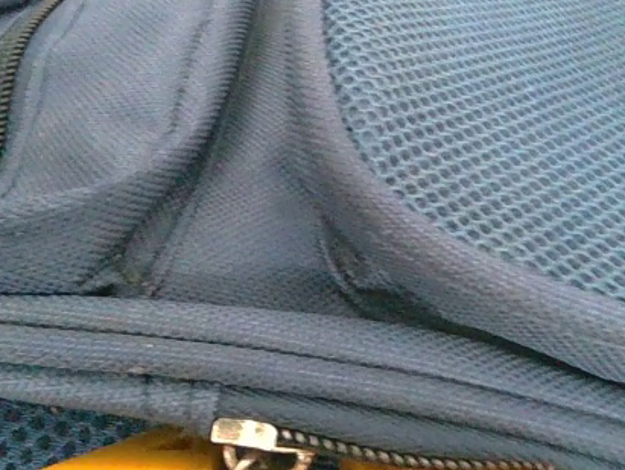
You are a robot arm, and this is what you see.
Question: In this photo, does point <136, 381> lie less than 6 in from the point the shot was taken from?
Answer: yes

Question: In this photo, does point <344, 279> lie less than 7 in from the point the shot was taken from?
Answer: yes

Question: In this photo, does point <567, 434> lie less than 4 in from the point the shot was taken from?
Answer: yes

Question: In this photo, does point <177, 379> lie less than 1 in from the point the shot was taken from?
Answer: no

